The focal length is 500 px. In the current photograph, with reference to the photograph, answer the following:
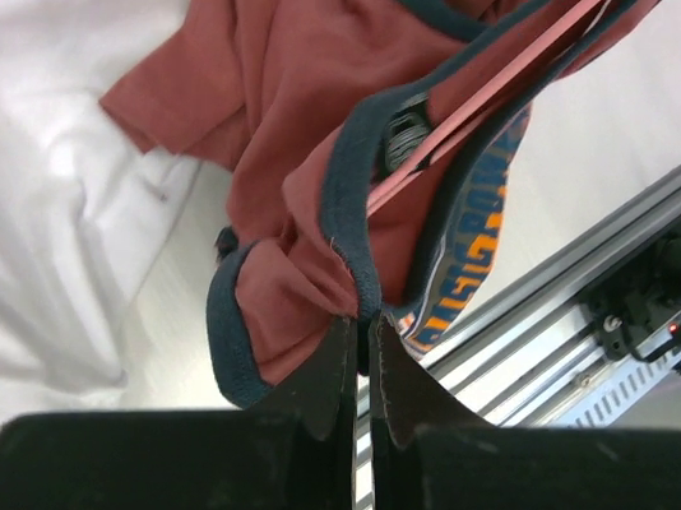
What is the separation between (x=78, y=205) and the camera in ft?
0.911

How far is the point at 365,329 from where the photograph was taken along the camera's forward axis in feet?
0.426

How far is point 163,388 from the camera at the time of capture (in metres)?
0.310

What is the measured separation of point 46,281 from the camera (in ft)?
0.873

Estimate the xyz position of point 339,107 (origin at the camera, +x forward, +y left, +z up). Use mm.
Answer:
(260, 0, 77)

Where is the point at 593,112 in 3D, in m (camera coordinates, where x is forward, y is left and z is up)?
(0.401, -0.209, 0.118)

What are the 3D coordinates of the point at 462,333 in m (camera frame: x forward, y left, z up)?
(0.372, -0.092, -0.059)

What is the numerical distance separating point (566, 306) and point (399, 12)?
0.265 meters

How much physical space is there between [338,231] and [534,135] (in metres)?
0.295

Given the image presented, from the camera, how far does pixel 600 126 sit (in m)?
0.403

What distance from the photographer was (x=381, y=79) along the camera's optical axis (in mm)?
262

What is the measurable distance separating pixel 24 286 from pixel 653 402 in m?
0.485

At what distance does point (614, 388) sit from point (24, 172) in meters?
0.456

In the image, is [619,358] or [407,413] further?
[619,358]

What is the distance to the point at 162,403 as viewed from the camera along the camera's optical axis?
31.0 centimetres

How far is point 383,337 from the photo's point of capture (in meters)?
0.119

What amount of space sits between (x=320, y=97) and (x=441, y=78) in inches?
3.57

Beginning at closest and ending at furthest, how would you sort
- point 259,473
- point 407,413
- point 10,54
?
point 259,473, point 407,413, point 10,54

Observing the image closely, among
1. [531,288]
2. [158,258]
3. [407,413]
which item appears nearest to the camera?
[407,413]

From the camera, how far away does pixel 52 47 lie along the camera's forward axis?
10.23 inches

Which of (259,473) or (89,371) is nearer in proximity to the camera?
(259,473)

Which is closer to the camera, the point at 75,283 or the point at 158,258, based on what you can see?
the point at 75,283

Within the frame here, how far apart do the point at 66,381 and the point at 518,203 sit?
0.321 meters
